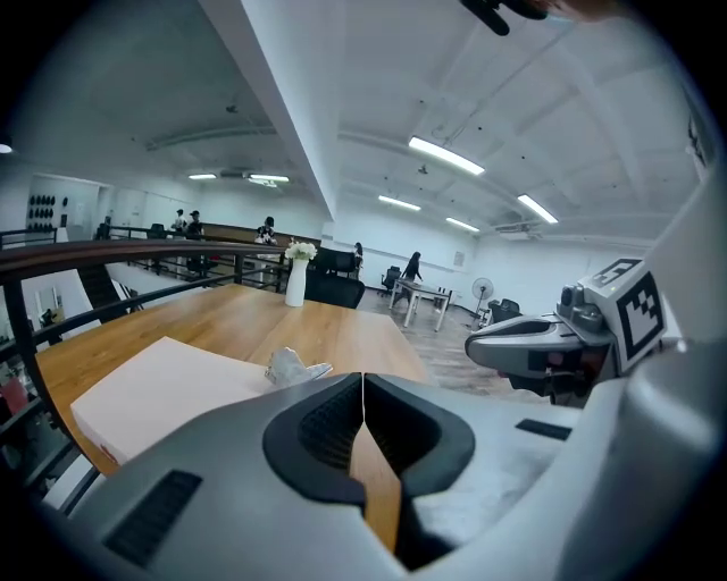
### What's the camera depth reading for point (349,180), in feet?
14.5 ft.

### How far do you reckon point (247,219) is from point (385,165), in feet?
15.6 ft.

### Compute the depth of the clip near (294,367) in camera coordinates. [feet]
0.9 ft.

### Can you tell how far point (385,165) is from the camera, in feet?
11.9 ft.

